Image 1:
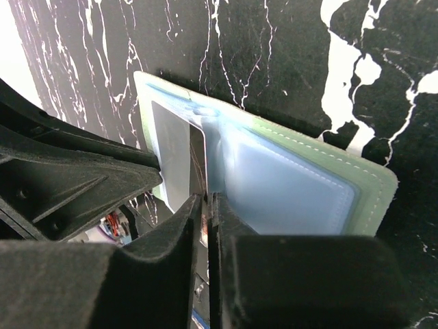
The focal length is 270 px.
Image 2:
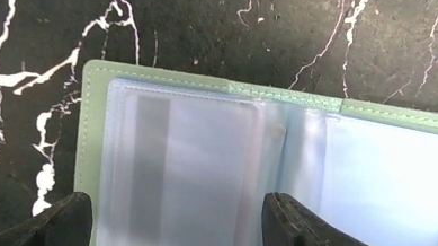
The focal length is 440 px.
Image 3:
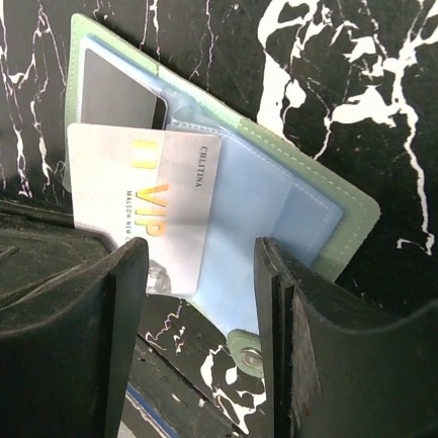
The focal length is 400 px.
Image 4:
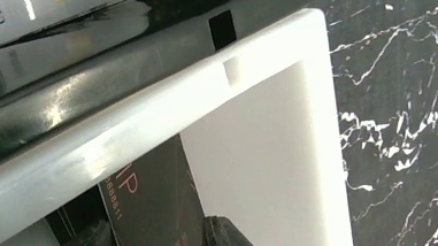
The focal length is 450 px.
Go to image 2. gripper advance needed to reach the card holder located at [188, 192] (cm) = 2.3
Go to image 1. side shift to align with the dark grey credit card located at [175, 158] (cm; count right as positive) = -2.0
